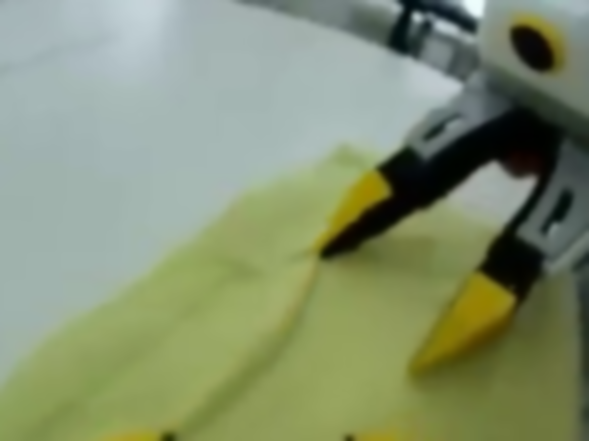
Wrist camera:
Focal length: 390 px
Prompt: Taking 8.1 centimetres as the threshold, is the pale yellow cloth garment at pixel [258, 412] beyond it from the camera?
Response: Yes

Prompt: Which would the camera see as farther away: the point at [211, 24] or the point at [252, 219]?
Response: point at [211, 24]

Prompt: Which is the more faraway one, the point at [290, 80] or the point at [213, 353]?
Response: point at [290, 80]

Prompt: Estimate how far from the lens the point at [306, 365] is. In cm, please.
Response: 15.0

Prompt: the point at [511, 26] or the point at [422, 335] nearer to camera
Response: point at [511, 26]

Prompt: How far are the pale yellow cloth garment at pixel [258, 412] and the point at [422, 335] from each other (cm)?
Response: 8.9

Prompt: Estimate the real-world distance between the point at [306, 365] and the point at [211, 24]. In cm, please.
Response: 58.1

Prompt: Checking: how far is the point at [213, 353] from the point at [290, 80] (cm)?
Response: 34.2

